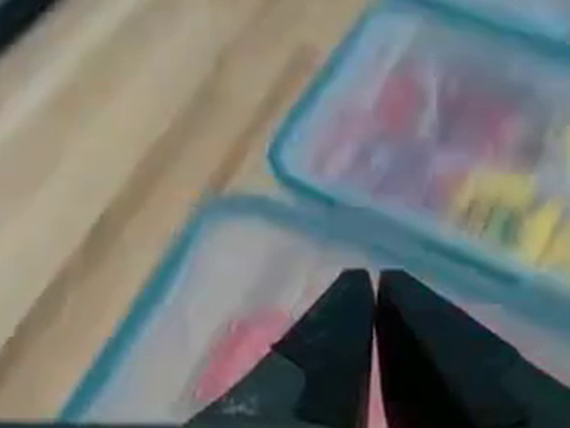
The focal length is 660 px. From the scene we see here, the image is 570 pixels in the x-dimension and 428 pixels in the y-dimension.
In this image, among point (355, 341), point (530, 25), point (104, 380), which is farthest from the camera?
point (530, 25)

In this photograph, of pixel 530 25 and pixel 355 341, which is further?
pixel 530 25

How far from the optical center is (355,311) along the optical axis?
0.086 meters

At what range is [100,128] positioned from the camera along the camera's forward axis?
440 mm

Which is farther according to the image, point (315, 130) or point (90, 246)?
point (315, 130)

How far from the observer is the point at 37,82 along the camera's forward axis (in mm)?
462

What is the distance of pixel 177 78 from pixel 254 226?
5.44 inches

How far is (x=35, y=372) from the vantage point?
344mm

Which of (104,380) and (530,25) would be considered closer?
(104,380)

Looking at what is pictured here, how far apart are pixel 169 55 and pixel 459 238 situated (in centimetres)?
24.7

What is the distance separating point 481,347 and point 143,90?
0.418 metres

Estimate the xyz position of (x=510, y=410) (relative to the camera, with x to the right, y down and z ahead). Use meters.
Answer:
(0.021, 0.018, 0.061)

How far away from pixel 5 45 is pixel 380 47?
27.8cm

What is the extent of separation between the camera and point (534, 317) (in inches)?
14.68

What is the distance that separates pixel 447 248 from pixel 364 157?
0.084m

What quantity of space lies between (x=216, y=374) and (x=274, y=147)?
157 mm

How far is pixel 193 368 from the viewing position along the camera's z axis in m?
0.349

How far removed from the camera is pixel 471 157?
440 mm

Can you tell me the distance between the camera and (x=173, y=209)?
15.94 inches

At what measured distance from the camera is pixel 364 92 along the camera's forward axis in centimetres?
47.0

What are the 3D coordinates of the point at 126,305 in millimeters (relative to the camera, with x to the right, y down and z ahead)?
(-87, 50, 368)

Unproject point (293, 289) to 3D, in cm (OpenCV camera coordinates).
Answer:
(0.5, 4.3, 37.8)

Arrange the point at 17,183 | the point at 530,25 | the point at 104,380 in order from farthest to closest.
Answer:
the point at 530,25
the point at 17,183
the point at 104,380
